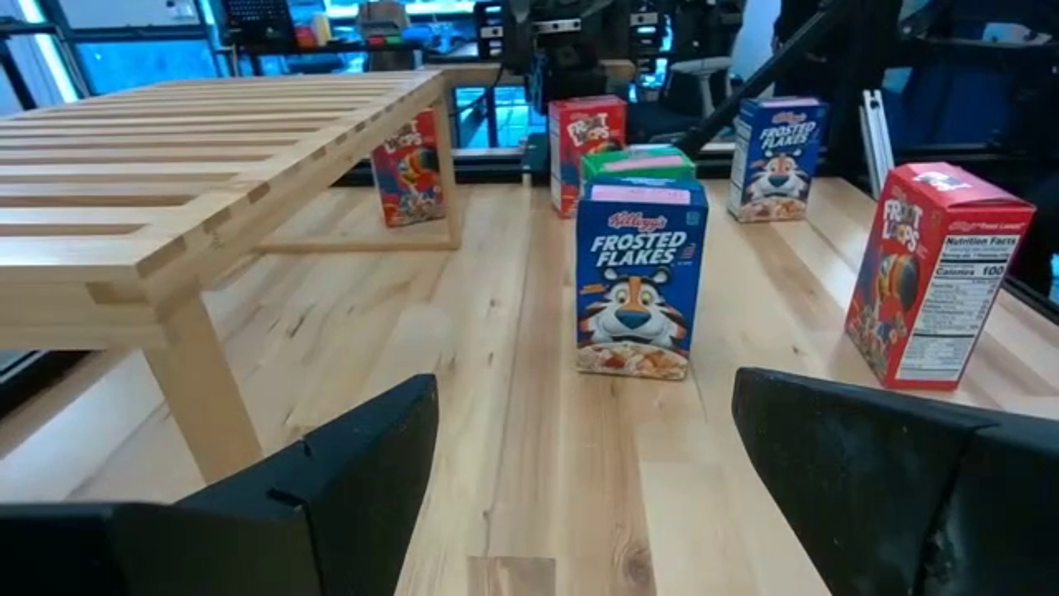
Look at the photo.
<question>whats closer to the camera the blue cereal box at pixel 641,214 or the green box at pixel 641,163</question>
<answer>the blue cereal box</answer>
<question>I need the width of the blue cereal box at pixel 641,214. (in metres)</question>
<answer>0.075 m</answer>
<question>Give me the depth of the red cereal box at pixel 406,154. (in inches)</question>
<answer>23.4 in</answer>
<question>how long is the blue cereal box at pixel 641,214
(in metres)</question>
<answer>0.130 m</answer>
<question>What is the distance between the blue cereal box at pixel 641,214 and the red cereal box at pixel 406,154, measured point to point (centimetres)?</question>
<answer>36.4 cm</answer>
